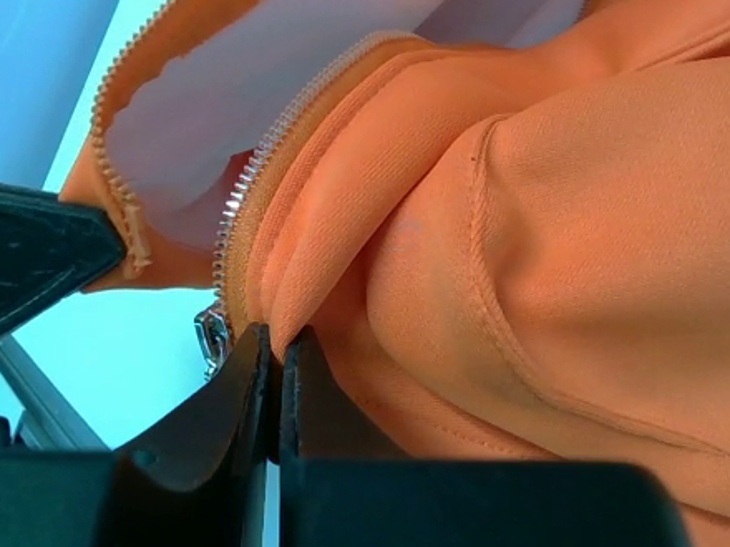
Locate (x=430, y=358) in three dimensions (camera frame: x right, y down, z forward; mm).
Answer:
(14, 19, 148)

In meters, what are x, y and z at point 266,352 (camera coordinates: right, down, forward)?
(-0.019, 0.015, 0.125)

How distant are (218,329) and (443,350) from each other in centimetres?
5.3

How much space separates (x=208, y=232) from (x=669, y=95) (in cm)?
11.5

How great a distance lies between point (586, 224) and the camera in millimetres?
144

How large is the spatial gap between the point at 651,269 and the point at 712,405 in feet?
0.122

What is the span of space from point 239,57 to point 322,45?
23 millimetres

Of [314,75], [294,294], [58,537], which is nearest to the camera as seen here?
[58,537]

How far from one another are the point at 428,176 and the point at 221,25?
0.205ft

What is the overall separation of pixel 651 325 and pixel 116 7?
25.75 inches

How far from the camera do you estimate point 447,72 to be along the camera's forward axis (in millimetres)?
160

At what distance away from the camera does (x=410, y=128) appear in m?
0.147

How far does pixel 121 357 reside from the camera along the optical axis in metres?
0.473

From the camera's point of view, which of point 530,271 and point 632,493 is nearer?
point 632,493

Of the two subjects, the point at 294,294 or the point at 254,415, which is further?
the point at 294,294

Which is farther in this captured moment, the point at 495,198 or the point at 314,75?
the point at 314,75

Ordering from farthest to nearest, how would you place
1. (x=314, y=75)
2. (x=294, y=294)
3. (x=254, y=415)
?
(x=314, y=75) > (x=294, y=294) > (x=254, y=415)

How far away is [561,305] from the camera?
14.1 cm

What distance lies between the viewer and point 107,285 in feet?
0.549

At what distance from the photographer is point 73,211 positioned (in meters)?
0.154

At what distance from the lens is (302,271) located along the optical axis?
0.134 metres

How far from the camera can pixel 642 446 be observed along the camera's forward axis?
15.5cm

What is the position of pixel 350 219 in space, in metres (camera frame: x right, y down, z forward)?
(-0.003, -0.011, 0.138)
